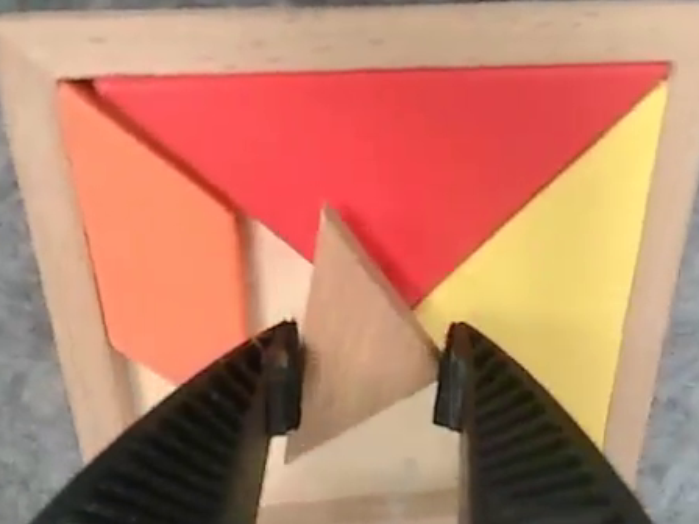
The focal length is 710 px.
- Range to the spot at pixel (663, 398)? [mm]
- Looking through the camera, the spot at pixel (663, 398) is about 175 millimetres away.
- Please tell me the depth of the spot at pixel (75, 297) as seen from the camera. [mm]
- The estimated depth of the spot at pixel (75, 297) from the camera is 130 millimetres.
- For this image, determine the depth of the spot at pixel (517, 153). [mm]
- Judging by eye, the spot at pixel (517, 153) is 127 millimetres from the camera.
